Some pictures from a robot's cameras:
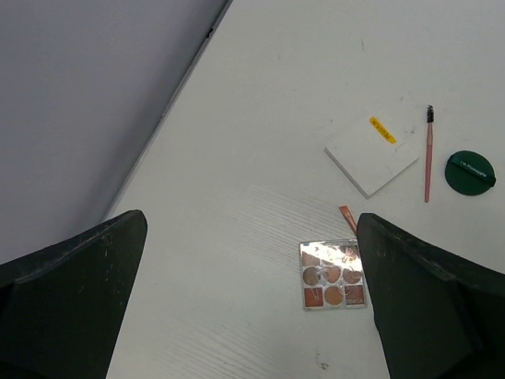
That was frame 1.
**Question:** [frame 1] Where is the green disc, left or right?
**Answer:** Right.

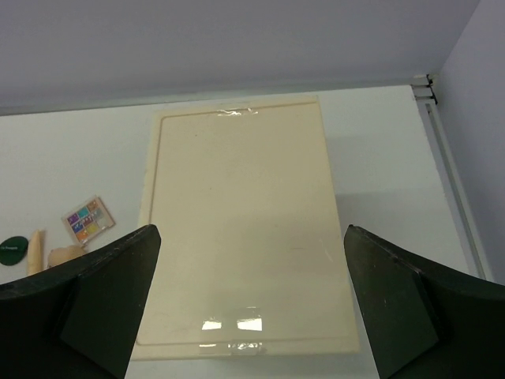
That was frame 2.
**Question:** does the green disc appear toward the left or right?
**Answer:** Left.

